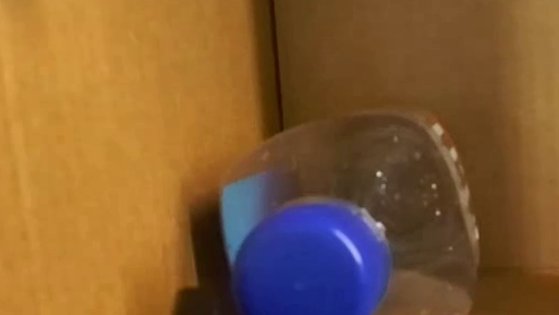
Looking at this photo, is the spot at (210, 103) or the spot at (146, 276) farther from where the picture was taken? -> I'd go with the spot at (210, 103).
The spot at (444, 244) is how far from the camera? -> About 21.5 centimetres.
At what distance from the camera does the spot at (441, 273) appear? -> About 21.6 centimetres from the camera.
